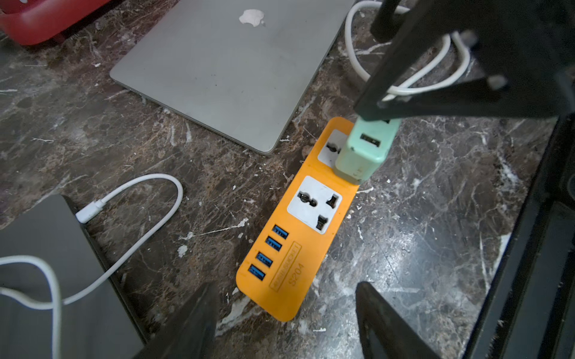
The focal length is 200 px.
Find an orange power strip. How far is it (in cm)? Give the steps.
Location: (311, 248)
Edge pixels: (280, 201), (336, 233)
Span in pixels = √((336 − 280)² + (233 − 201)²) = 64 px
Actual span ≈ 4.8 cm
Distance = focal length × actual span ÷ span in pixels = 200 × 4.8 ÷ 64 = 15.0 cm
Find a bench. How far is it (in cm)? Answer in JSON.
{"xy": [435, 217], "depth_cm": 18.5}
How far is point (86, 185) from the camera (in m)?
0.198
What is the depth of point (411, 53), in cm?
8.0
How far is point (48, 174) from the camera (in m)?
0.202
